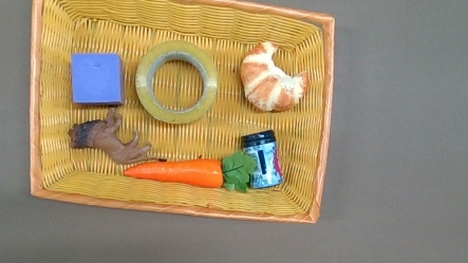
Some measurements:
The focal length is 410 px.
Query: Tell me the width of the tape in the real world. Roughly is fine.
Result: Best guess: 11 cm.
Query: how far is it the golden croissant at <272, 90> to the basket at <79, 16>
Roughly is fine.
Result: 29 cm or so.
